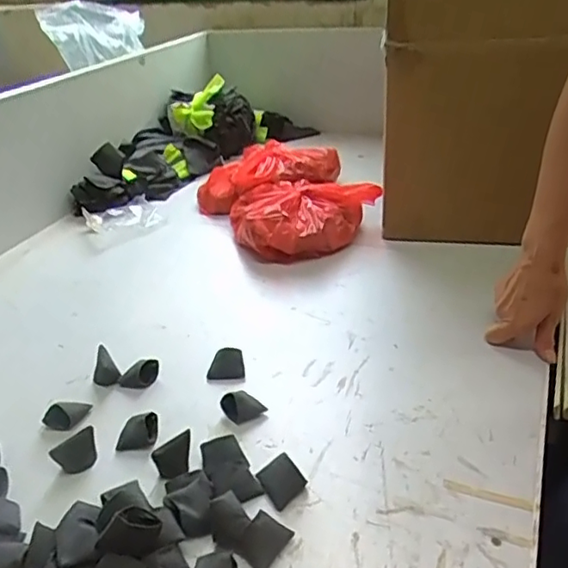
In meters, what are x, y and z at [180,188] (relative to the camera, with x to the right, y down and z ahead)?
(-0.211, -0.195, 1.184)

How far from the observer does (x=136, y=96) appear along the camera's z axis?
4.137 feet

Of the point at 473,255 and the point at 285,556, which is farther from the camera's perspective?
the point at 473,255

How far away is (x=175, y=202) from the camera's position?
44.36 inches

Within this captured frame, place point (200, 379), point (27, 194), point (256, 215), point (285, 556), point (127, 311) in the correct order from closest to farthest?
1. point (285, 556)
2. point (200, 379)
3. point (127, 311)
4. point (256, 215)
5. point (27, 194)

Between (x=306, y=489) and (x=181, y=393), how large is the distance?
0.198m

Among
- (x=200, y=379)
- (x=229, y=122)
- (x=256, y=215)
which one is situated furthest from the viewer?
(x=229, y=122)

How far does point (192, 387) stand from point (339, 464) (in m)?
0.202

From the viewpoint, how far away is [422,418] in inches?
23.94

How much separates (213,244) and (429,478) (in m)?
0.552

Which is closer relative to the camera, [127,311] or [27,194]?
[127,311]

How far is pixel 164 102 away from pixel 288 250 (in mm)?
621

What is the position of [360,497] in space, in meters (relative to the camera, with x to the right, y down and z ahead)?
(0.069, 0.194, 0.527)

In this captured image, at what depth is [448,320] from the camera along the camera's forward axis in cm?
74.2

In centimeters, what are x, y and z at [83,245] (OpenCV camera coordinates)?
(-34.4, -6.6, 99.5)

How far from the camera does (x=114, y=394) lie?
0.667m

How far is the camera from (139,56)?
4.156 feet

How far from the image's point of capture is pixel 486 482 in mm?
534

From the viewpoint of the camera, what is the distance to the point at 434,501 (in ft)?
1.712

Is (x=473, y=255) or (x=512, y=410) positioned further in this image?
(x=473, y=255)

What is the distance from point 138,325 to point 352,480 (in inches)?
14.68

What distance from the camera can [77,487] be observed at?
55.5cm

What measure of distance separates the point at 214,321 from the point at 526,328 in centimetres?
38.7
